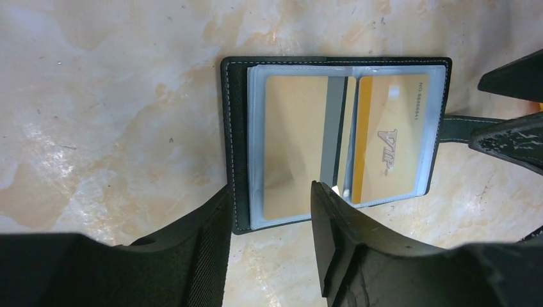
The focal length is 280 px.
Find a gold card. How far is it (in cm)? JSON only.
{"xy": [392, 95], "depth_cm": 17.8}
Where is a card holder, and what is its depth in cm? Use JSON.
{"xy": [236, 64], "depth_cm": 13.9}
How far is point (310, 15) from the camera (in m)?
0.152
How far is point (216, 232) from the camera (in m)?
0.086
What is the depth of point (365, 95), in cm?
17.0
